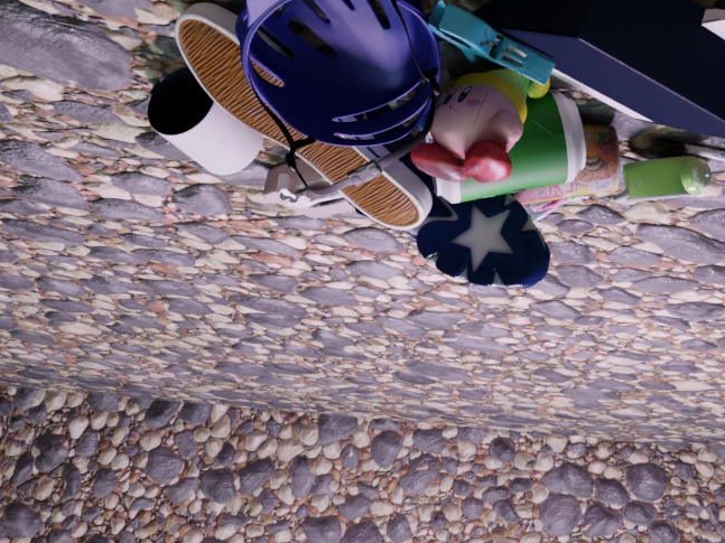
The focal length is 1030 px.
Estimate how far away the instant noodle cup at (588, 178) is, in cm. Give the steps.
Edges: (518, 192), (619, 192)
True size ≈ 10.4 cm
Apparent size = 619 - 518 = 101 px
Depth = focal length * true size / apparent size = 1030 * 10.4 / 101 = 106.1 cm
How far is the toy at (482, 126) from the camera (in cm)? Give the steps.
Edges: (489, 71), (455, 182)
True size ≈ 10.1 cm
Apparent size = sqrt((489 - 455)^2 + (182 - 71)^2) = 116 px
Depth = focal length * true size / apparent size = 1030 * 10.1 / 116 = 89.7 cm
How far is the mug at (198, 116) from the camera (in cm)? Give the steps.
Edges: (155, 84), (248, 166)
True size ≈ 12.9 cm
Apparent size = sqrt((248 - 155)^2 + (166 - 84)^2) = 124 px
Depth = focal length * true size / apparent size = 1030 * 12.9 / 124 = 107.2 cm
